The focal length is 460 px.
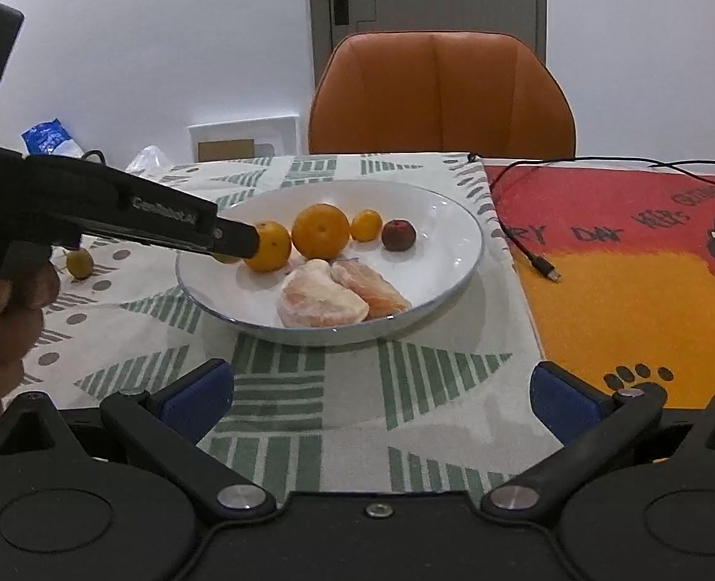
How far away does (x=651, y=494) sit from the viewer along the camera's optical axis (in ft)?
0.17

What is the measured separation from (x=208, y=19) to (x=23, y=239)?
1777 millimetres

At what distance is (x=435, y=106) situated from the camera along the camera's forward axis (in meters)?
0.80

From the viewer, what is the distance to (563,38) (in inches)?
52.11

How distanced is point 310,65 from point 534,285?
157.2cm

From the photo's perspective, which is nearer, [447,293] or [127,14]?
[447,293]

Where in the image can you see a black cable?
[542, 264]

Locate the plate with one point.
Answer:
(452,270)

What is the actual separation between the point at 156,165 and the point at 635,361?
1788 mm

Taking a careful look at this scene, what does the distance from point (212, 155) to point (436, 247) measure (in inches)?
65.25

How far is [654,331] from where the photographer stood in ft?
0.87

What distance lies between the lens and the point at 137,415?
0.260ft

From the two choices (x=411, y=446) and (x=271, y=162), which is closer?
(x=411, y=446)

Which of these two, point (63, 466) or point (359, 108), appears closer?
point (63, 466)

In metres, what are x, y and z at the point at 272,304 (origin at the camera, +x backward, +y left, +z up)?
(-0.308, 0.057, -0.010)

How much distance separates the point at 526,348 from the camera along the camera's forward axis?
24.4 centimetres

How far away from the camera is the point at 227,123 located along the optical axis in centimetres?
171.4

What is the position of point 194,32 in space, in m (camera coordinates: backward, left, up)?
(-1.546, 0.657, 0.997)

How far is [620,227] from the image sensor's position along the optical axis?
39.1 centimetres
